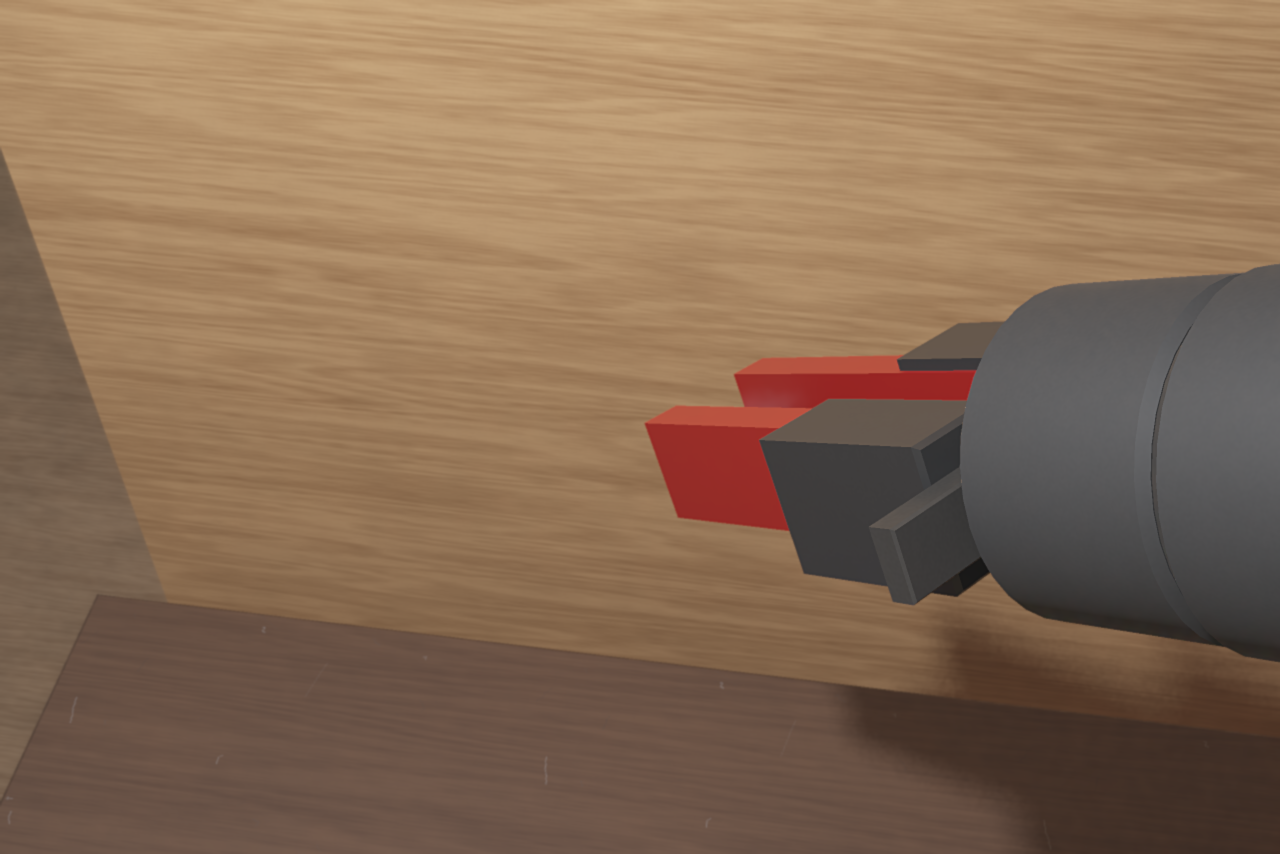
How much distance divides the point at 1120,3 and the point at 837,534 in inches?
8.33

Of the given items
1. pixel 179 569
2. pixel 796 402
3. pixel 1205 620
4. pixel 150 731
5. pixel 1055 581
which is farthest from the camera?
pixel 179 569

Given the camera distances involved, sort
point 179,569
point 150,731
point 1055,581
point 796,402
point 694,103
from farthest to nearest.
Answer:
point 179,569, point 150,731, point 694,103, point 796,402, point 1055,581

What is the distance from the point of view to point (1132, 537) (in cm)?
23.7

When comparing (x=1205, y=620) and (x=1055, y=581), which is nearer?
(x=1205, y=620)

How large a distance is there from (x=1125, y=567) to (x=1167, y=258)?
10.76 inches

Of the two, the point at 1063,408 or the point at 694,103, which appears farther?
the point at 694,103

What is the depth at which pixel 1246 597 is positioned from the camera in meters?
0.225

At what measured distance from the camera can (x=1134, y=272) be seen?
49.4 centimetres

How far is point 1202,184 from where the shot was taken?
0.466 m

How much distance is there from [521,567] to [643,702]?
10.2cm

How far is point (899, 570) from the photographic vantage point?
0.260 m

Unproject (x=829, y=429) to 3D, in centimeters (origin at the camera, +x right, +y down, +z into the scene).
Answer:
(3.6, 0.0, 29.3)

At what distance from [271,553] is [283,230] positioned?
0.189 metres

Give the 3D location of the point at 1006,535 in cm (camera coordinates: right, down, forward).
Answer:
(6.1, 1.8, 25.9)

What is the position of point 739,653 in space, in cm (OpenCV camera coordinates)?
(4.3, 9.8, 67.8)

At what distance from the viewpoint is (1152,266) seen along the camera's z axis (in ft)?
1.613

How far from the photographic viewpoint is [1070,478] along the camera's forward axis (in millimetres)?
244

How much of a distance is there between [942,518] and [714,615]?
1.320 feet

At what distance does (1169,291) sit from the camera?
0.816 feet

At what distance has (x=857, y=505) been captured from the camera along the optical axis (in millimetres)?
287

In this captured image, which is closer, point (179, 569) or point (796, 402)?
point (796, 402)

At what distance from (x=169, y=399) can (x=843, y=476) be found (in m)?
0.389
